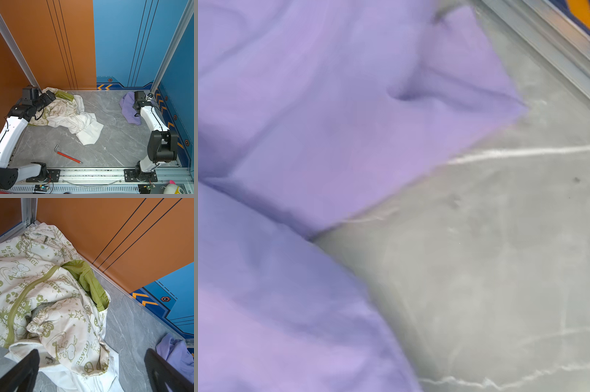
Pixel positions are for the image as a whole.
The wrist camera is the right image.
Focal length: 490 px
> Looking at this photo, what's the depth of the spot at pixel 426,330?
25.6 cm
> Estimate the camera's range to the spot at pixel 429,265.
26.5 cm
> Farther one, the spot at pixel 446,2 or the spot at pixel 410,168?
the spot at pixel 446,2
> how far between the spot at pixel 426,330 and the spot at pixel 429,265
3.2 cm
